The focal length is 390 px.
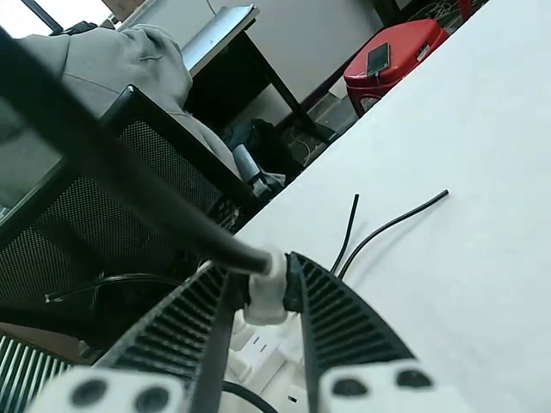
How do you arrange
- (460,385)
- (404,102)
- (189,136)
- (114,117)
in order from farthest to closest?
(189,136)
(114,117)
(404,102)
(460,385)

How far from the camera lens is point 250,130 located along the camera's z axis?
1.171 meters

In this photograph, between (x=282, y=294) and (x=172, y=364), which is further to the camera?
(x=282, y=294)

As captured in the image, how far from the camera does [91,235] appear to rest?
67.9 cm

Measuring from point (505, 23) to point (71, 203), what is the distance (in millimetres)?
638

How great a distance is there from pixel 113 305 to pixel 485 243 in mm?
787

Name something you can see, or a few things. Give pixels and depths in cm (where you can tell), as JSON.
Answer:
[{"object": "thick black lead", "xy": [113, 172]}, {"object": "white plug", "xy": [269, 301], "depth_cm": 12.4}]

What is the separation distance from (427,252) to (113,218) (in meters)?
0.555

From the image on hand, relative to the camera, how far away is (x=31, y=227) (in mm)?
624

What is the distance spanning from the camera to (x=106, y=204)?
0.648 m

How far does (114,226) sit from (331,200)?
455 millimetres

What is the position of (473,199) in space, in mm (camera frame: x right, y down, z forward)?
(141, -6, 291)

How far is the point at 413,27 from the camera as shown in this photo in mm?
1106

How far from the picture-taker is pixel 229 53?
5.399ft

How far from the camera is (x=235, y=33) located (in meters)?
1.336

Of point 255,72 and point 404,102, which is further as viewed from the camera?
point 255,72

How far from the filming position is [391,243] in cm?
31.2

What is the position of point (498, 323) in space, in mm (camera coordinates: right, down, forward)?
(125, 68, 227)
